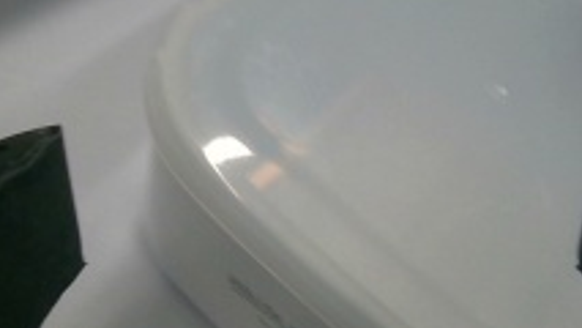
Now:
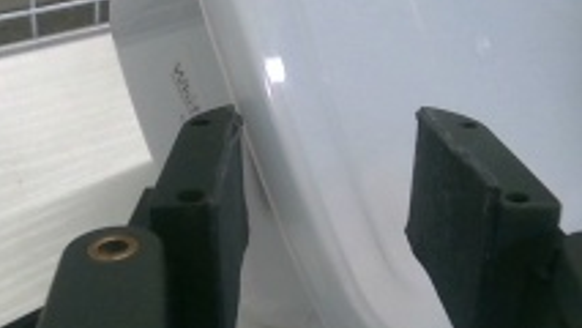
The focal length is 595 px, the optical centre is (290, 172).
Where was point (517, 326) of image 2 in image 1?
on the gripper
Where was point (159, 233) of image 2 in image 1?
on the gripper
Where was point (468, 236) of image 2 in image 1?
on the gripper
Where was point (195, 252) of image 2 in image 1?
on the gripper
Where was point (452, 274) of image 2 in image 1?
on the gripper
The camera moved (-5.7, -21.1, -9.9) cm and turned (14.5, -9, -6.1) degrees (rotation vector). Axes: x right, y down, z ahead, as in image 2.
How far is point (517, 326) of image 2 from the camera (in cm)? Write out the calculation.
In image 1: it moves with the camera, so can't triangulate
Estimated depth ≈ 8.7 cm
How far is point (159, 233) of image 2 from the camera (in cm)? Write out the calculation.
In image 1: it moves with the camera, so can't triangulate
Estimated depth ≈ 8.4 cm
